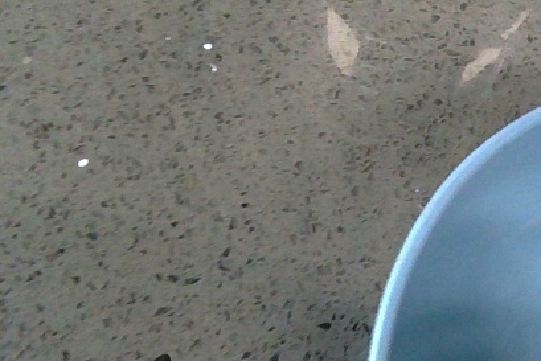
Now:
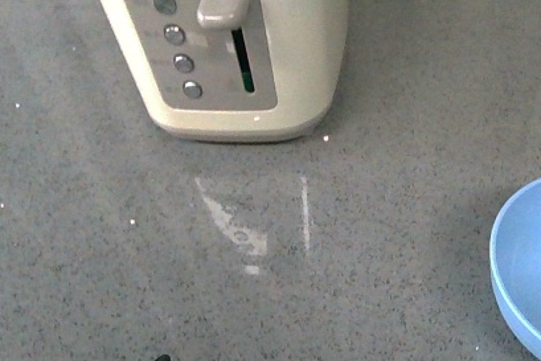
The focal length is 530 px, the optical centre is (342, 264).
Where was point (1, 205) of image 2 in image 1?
out of view
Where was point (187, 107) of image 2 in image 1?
out of view
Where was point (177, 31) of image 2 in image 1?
out of view
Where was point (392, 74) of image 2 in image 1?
out of view
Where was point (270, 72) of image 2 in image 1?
out of view
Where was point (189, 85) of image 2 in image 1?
out of view
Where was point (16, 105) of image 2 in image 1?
out of view
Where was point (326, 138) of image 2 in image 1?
out of view
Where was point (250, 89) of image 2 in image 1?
out of view
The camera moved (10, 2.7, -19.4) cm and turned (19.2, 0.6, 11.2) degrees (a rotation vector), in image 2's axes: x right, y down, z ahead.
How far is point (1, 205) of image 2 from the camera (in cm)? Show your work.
Match in image 1: out of view, so can't triangulate
Estimated depth ≈ 40.2 cm
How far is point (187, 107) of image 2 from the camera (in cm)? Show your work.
Match in image 1: out of view, so can't triangulate
Estimated depth ≈ 38.1 cm
